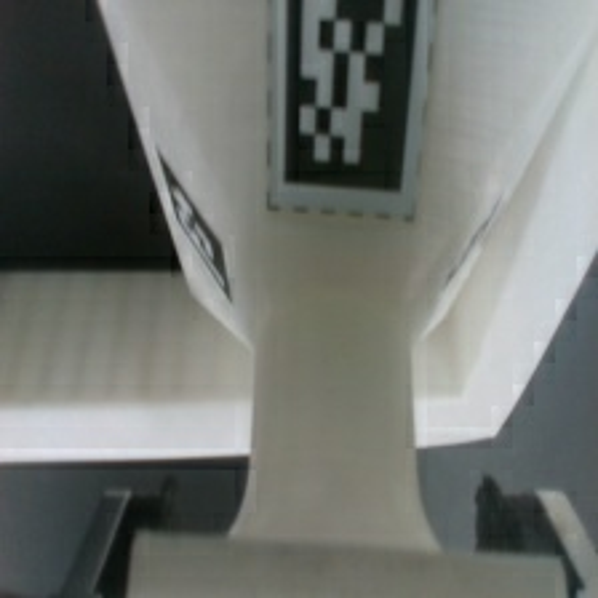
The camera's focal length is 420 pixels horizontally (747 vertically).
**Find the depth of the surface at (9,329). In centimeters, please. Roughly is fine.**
13 cm or so.

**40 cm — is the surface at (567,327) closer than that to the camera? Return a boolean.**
true

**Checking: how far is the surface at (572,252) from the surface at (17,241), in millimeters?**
About 163 mm apart.

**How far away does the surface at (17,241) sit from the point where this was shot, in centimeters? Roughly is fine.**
It's about 14 cm away.

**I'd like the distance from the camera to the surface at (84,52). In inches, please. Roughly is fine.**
The depth is 4 in.

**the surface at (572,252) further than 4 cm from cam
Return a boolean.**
true

